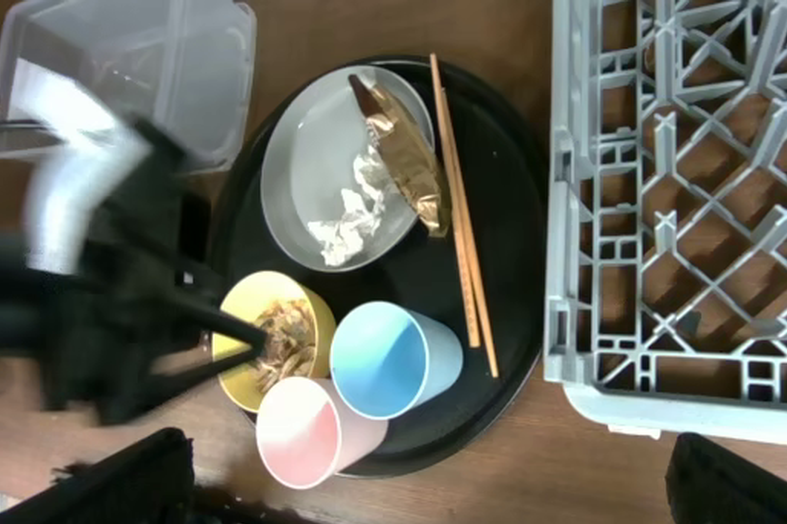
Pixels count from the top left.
Treating the image as a 2D array with row 0 at the bottom, is the gold foil wrapper in a lower-numbered row than the blue cup?
no
Which of the gold foil wrapper or the blue cup has the larger y coordinate if y increases downward in the image?
the blue cup
